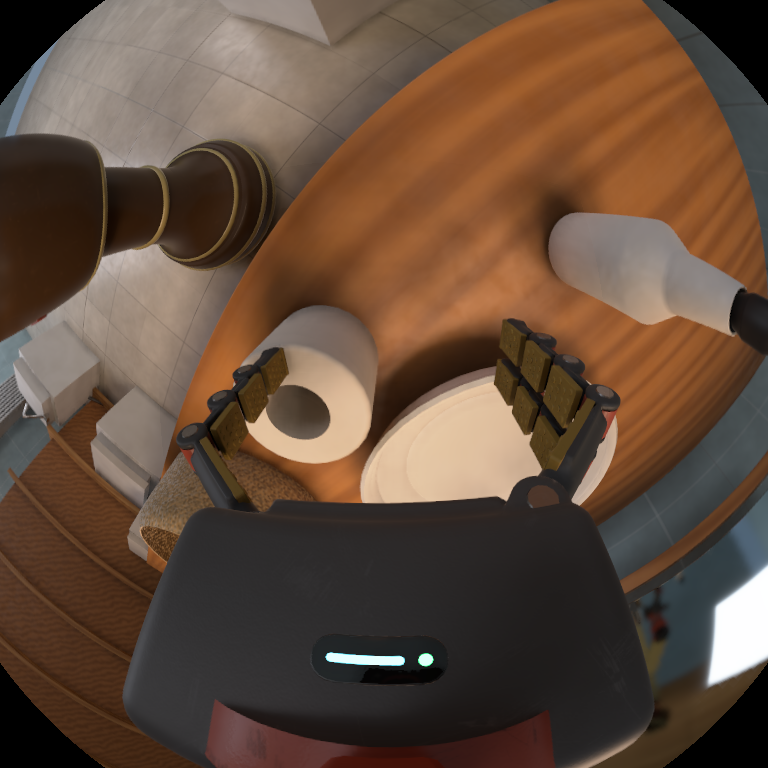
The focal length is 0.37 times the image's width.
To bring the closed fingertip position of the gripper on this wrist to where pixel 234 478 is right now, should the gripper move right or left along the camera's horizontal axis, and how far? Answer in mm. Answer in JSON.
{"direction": "left", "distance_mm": 51}

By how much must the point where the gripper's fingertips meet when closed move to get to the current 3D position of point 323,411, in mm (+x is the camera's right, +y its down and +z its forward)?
(-54, 40, 64)

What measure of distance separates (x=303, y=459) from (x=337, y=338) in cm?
9.9

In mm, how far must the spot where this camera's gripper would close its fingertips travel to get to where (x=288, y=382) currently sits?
69

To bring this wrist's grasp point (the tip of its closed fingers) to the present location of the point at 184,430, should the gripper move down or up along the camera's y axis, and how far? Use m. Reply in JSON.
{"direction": "down", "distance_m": 0.036}

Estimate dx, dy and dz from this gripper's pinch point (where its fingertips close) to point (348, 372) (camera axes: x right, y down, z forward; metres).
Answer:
(-0.026, 0.010, 0.007)

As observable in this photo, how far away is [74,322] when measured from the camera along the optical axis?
114.2 cm

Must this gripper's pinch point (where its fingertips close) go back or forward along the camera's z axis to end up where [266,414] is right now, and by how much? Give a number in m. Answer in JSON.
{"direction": "forward", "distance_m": 0.026}

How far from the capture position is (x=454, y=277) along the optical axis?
0.731 feet

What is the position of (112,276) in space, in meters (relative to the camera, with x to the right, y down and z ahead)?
(-1.532, -0.607, 1.011)

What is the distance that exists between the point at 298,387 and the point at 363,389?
0.093 metres

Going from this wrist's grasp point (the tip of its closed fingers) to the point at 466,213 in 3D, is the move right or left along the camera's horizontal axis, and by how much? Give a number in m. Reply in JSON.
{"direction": "right", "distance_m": 0.062}

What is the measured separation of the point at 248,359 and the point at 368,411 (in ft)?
0.285

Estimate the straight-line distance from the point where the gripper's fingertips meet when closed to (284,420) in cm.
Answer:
10.3

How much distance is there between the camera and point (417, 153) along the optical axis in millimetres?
170

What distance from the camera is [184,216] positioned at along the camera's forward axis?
0.598m

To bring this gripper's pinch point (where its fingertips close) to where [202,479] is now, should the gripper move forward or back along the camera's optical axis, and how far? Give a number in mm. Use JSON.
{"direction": "back", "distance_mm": 85}

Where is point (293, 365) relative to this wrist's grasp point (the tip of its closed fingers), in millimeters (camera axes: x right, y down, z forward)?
(-60, 6, 4)

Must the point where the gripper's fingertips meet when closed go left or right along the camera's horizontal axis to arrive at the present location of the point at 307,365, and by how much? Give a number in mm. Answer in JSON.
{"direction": "left", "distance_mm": 51}

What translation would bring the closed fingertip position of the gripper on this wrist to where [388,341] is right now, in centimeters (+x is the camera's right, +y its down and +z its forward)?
(0.0, -2.1, 8.8)
